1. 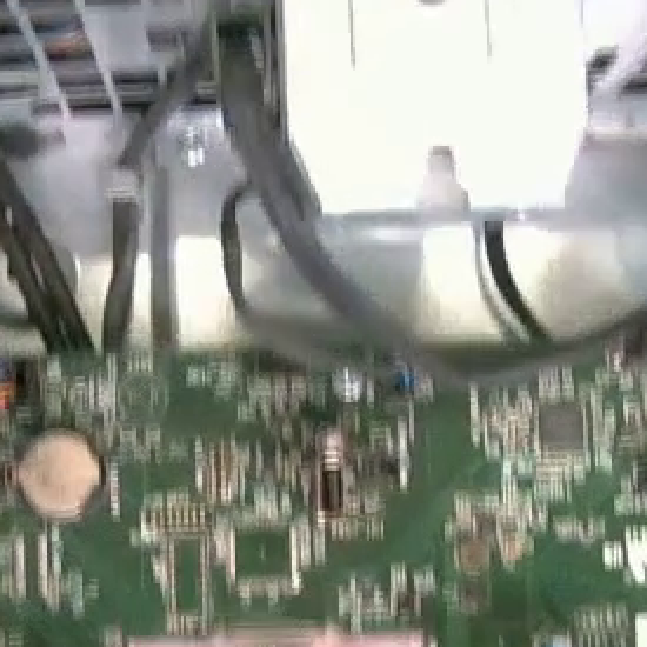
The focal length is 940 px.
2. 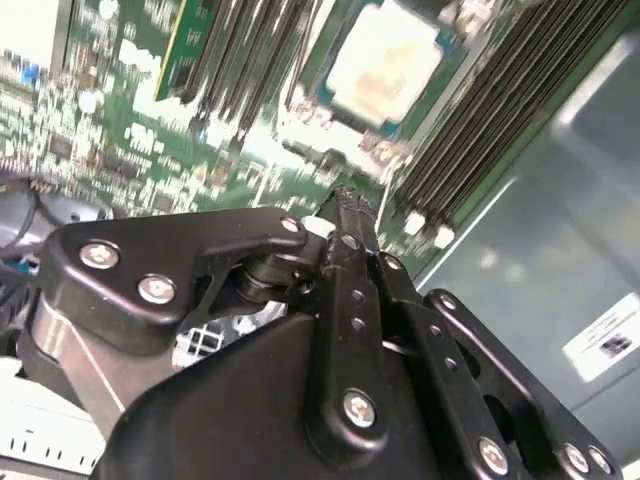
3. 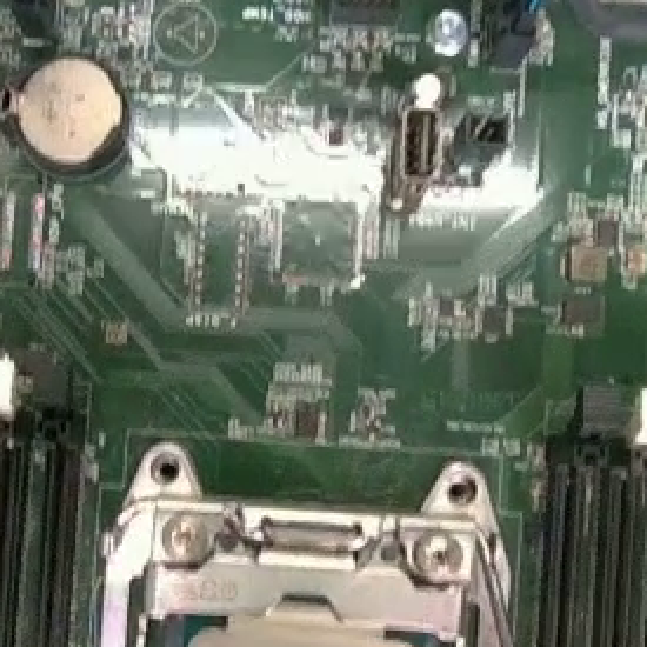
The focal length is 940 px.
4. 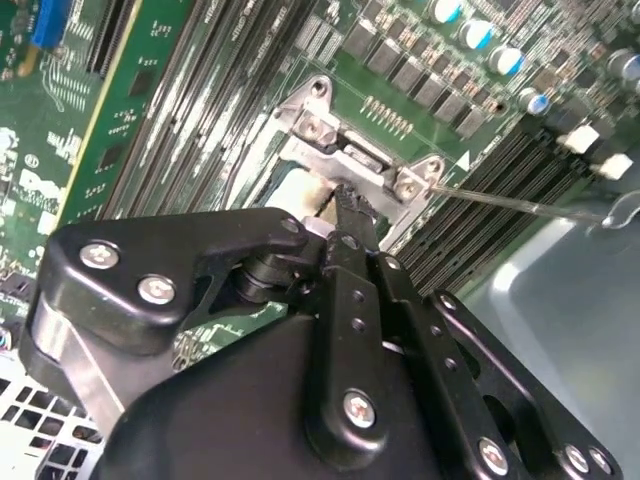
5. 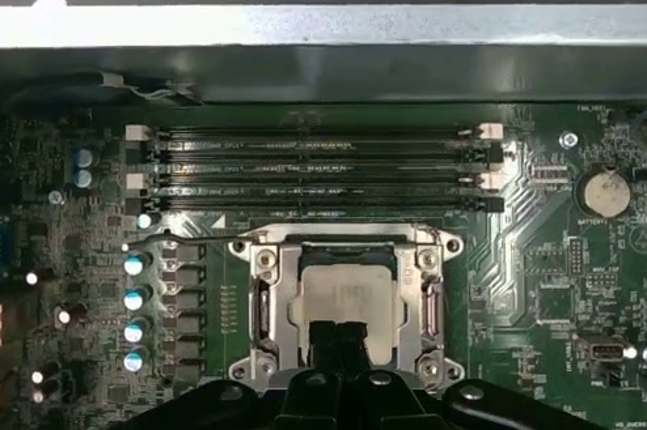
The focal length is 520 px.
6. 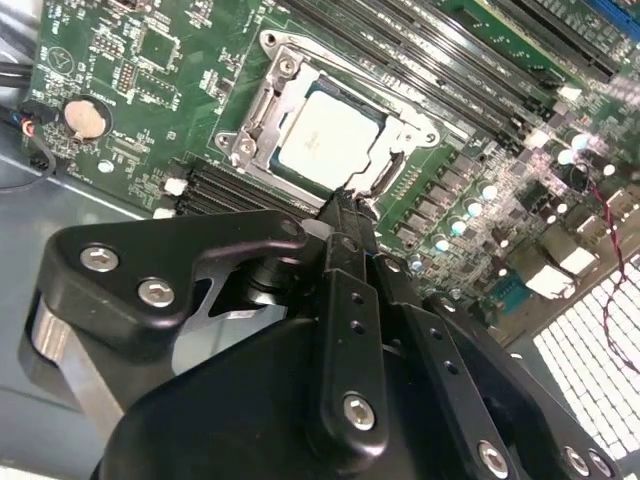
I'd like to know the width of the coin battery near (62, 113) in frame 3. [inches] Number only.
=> 0.9
